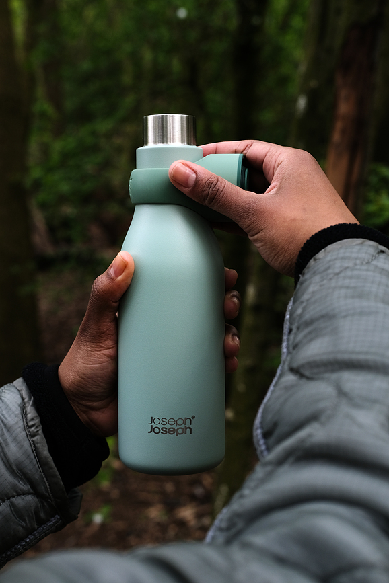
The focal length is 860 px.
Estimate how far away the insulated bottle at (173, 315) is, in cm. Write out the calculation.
Edge pixels: (193, 116), (162, 475)
Real size ~ 24.1 cm
Size in the image = sqrt((193 - 162)**2 + (475 - 116)**2) = 360 px
Distance = focal length * real size / size in the image = 860 * 24.1 / 360 = 57.6 cm
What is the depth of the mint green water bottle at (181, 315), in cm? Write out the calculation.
Edge pixels: (193, 116), (163, 473)
Real size ~ 23.9 cm
Size in the image = sqrt((193 - 163)**2 + (473 - 116)**2) = 358 px
Distance = focal length * real size / size in the image = 860 * 23.9 / 358 = 57.4 cm
